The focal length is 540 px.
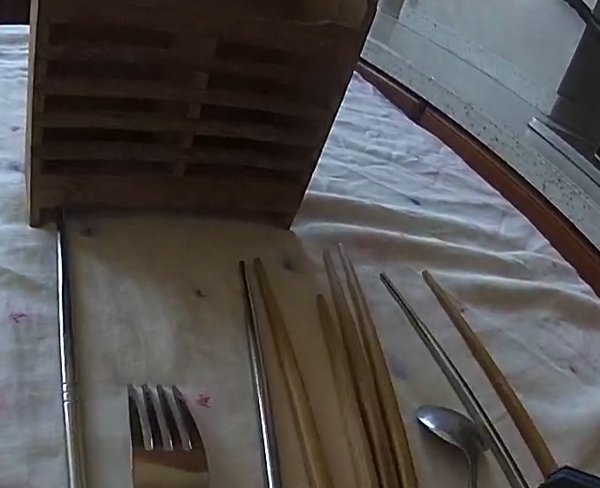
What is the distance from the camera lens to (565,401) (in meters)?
0.276

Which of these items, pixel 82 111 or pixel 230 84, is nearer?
pixel 82 111

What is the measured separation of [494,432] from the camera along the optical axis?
230mm

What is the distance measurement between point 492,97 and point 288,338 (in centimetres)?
57.0

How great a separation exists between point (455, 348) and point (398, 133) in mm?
303

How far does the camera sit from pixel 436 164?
0.491 metres

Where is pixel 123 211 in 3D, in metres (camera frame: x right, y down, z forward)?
(-0.086, -0.018, 0.257)

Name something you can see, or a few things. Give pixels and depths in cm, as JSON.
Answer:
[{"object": "slatted wooden holder", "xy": [194, 76], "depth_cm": 22.3}, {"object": "slim round metal chopstick", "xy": [77, 460], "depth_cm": 14.3}]

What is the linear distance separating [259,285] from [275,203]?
58 millimetres

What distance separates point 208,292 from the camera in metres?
0.231

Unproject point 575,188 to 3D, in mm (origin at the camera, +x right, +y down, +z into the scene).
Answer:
(263, -65, 464)

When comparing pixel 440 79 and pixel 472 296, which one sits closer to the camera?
pixel 472 296

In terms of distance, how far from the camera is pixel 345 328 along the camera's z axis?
0.244 meters

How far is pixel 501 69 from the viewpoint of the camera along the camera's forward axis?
0.852 m

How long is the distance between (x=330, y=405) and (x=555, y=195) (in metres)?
0.383

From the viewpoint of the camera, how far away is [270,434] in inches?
7.10

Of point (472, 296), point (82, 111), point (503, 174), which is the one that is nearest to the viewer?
point (82, 111)

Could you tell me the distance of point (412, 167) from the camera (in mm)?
457
